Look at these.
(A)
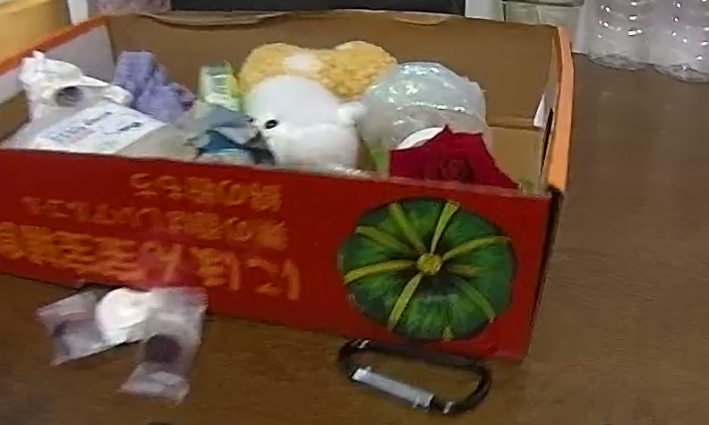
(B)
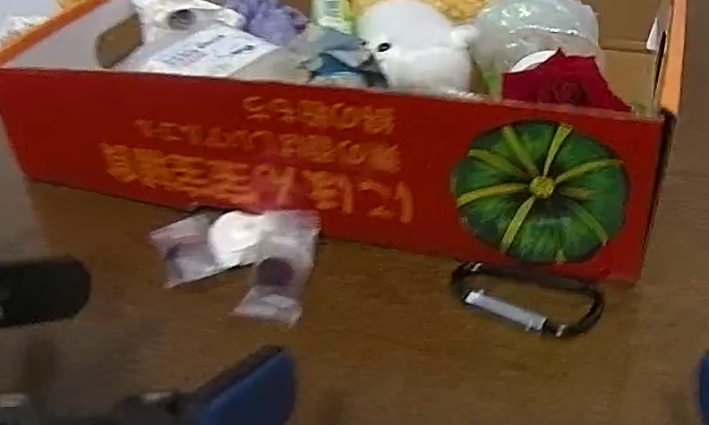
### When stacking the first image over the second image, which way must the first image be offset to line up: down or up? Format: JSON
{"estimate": "up"}

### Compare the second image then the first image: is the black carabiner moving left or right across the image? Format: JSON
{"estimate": "left"}

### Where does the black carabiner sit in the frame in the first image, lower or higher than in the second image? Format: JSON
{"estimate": "lower"}

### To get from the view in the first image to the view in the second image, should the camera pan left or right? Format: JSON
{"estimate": "left"}

